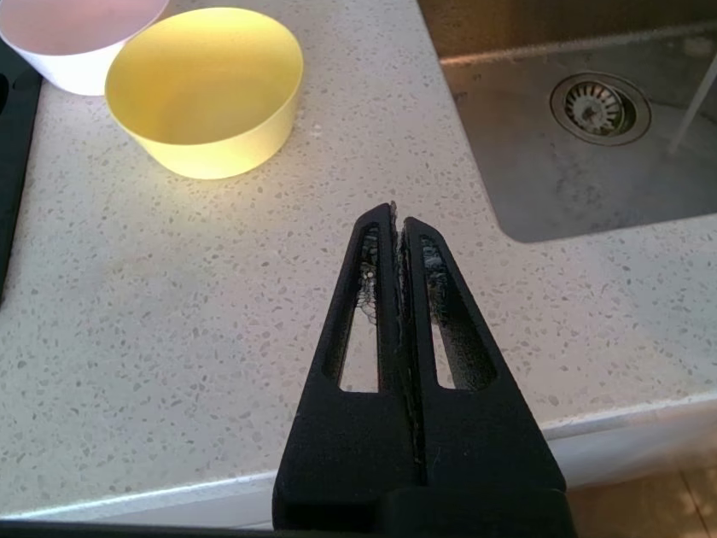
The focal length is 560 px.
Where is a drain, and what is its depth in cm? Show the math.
Pixel: (597, 104)
Opposite edges: (551, 98), (650, 120)
Size in pixels = √((650 − 551)² + (120 − 98)²) = 101 px
Actual size ≈ 11.4 cm
Distance from the camera = focal length × actual size ÷ size in pixels = 560 × 11.4 ÷ 101 = 63.2 cm
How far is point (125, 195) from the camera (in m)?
0.351
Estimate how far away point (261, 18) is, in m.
0.361
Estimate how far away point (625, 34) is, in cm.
70.9
